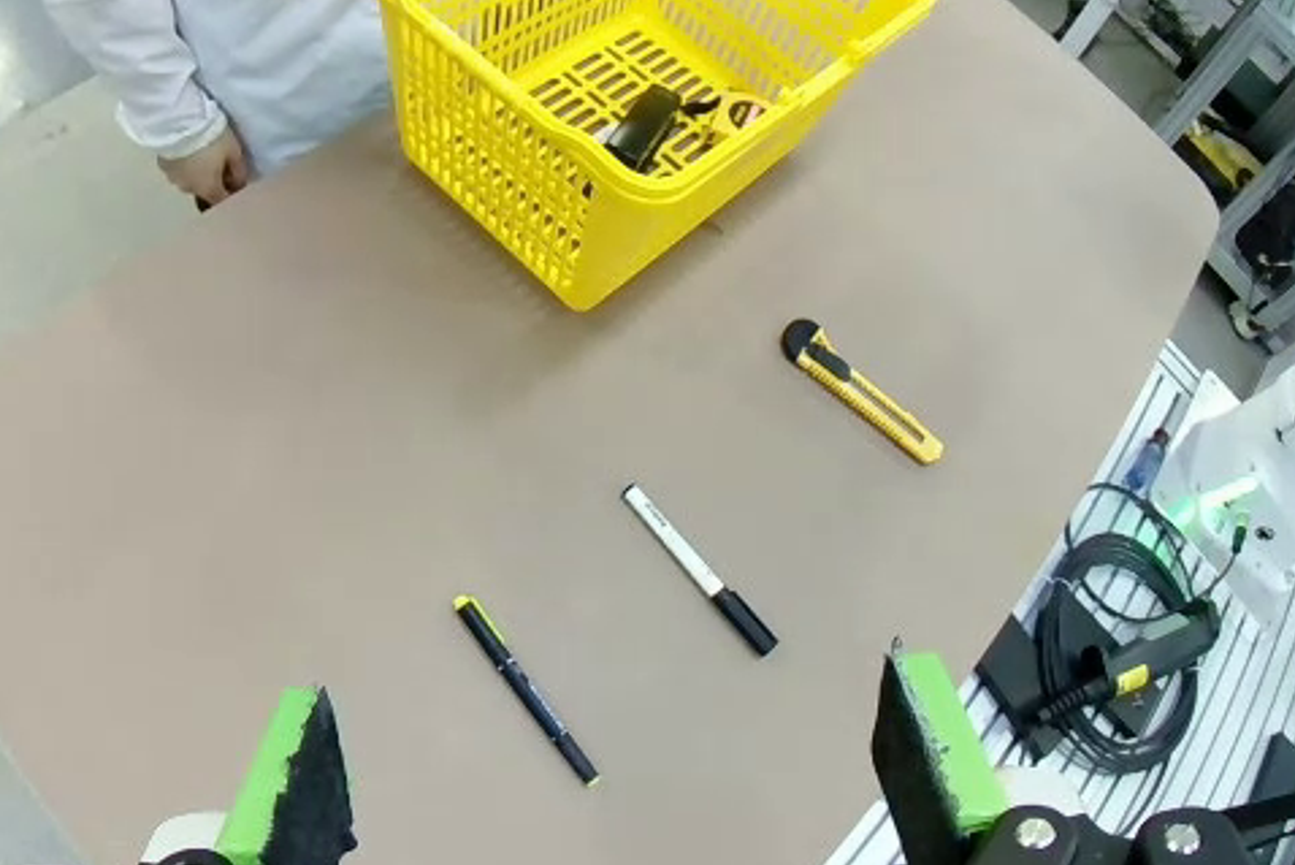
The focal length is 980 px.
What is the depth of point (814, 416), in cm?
67.4
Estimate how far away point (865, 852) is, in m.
0.677
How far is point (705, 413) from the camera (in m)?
0.659
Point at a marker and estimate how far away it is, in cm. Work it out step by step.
Pixel: (722, 597)
Edges: (626, 487), (769, 649)
Size in the image = √((769 − 626)² + (649 − 487)²) = 216 px
Physical size ≈ 13.7 cm
Distance = focal length × physical size / size in the image = 980 × 13.7 / 216 = 62.2 cm
